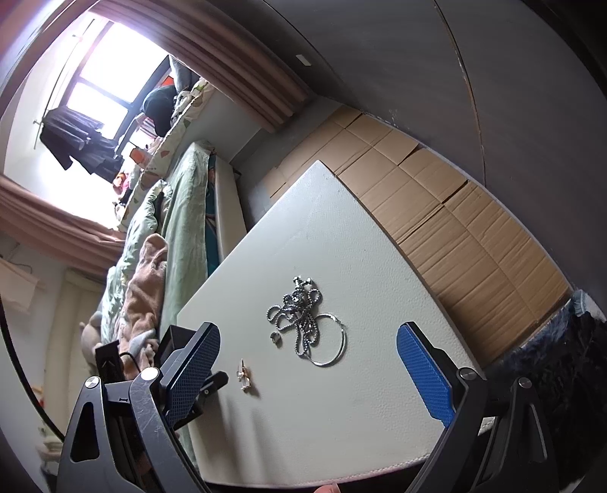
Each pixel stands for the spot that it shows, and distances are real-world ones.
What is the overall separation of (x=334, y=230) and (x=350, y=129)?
100.1cm

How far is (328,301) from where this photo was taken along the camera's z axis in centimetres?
22.8

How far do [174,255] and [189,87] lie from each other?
1.494 meters

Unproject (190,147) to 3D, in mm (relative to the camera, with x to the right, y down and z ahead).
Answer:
(-788, -769, 1302)

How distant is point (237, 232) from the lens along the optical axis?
992mm

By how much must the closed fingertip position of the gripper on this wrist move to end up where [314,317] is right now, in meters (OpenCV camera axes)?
(0.006, 0.020, 0.104)

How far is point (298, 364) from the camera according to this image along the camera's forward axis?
8.81 inches

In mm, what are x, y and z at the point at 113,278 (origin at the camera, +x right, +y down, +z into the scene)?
(-1226, 110, 1106)

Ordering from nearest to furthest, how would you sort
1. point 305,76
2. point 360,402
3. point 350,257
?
point 360,402
point 350,257
point 305,76

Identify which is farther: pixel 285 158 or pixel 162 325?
pixel 285 158

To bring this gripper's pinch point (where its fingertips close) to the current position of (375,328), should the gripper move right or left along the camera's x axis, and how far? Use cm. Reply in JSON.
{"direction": "right", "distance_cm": 5.6}

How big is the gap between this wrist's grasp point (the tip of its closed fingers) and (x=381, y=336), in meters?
0.082

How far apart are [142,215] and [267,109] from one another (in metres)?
1.040

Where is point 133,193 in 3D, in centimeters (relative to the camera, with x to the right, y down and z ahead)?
(-146.1, -57.0, 151.0)

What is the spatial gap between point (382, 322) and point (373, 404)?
0.231 ft

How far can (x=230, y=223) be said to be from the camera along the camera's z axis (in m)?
0.992

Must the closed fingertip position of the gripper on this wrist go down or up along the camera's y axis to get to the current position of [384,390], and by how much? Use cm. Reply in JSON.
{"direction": "down", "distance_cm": 6.7}

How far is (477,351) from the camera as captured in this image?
1.387ft

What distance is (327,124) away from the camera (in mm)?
1165

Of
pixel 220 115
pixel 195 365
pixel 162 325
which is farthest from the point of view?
pixel 220 115

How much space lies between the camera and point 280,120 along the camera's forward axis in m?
1.397

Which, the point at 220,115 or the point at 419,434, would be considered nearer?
the point at 419,434

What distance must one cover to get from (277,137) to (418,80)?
1263mm

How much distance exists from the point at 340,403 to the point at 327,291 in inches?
4.36

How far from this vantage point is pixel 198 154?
120.2 centimetres

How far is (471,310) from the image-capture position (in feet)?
1.537
